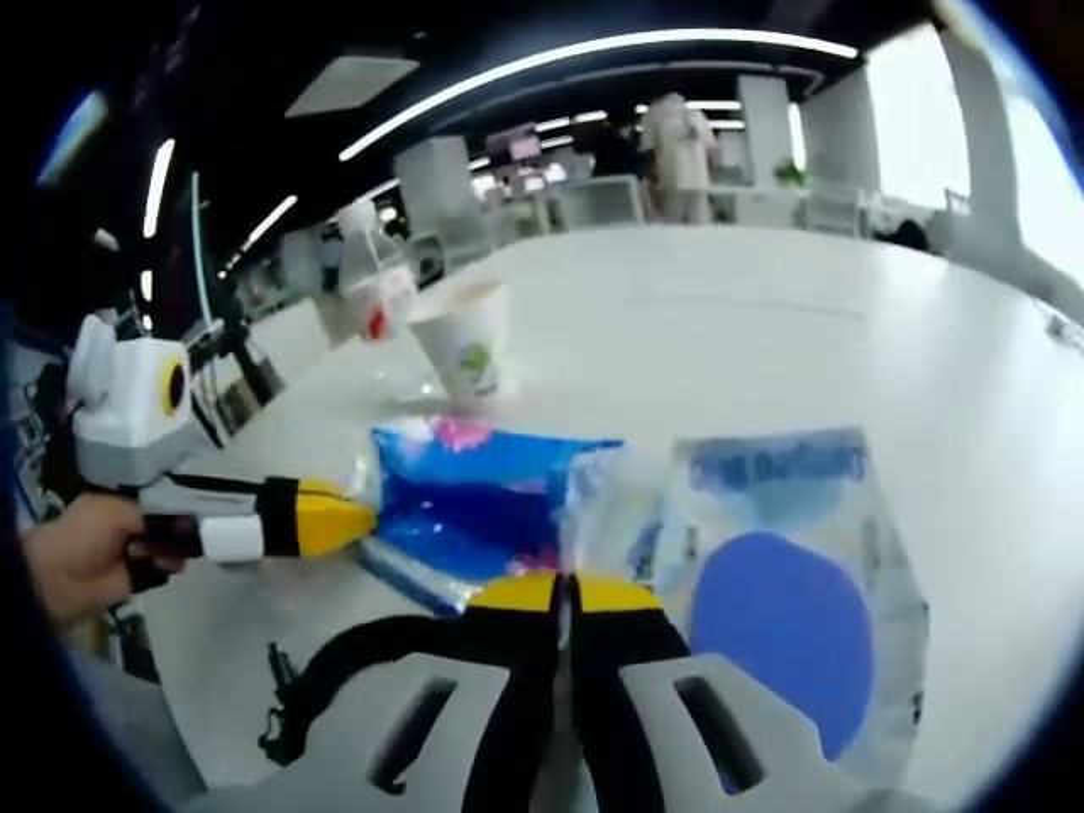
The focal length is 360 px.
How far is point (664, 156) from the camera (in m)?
1.867
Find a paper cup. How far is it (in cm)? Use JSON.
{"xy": [464, 344], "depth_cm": 22.5}
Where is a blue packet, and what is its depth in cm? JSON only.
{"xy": [483, 500], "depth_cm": 15.2}
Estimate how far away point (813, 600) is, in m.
0.093
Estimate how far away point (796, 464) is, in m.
0.137
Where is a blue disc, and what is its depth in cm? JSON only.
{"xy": [771, 585], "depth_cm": 10.5}
